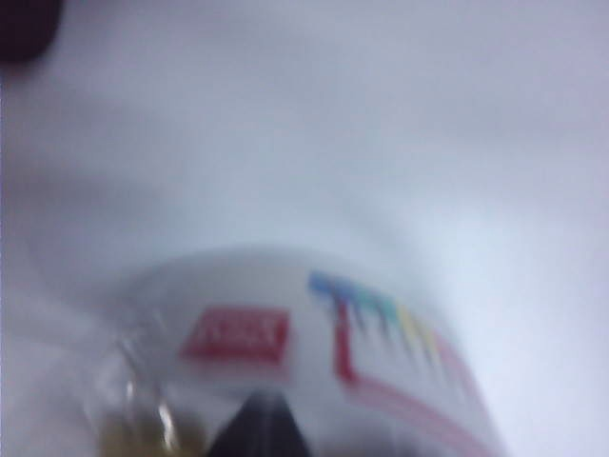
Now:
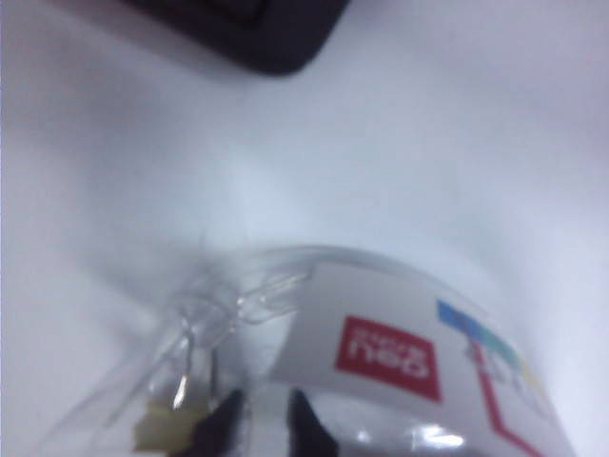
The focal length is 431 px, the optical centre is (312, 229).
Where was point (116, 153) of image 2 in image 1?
out of view
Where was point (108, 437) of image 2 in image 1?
out of view
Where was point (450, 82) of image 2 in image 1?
[207, 56]
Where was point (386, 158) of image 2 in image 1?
[177, 139]
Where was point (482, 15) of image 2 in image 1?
out of view
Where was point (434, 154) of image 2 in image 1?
[217, 125]
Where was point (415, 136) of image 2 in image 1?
[195, 112]
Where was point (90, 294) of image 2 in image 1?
out of view
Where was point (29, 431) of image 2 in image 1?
out of view
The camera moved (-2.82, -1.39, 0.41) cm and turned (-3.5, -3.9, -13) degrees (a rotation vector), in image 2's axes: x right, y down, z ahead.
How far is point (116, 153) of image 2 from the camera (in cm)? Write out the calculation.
Match in image 1: out of view, so can't triangulate
Depth ≈ 8.8 cm
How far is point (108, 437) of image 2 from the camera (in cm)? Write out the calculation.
Match in image 1: out of view, so can't triangulate
Depth ≈ 11.6 cm
